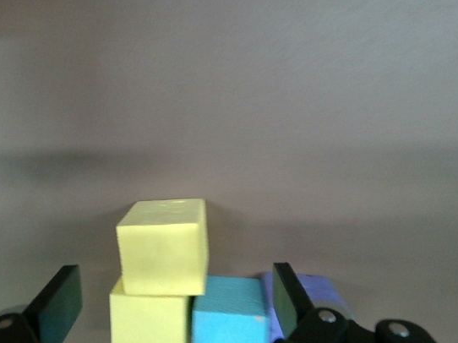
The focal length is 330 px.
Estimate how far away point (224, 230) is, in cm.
30.7
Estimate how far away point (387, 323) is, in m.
0.099
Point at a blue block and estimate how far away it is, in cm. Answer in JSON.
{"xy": [230, 313], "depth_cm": 25.7}
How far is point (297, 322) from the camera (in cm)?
11.4
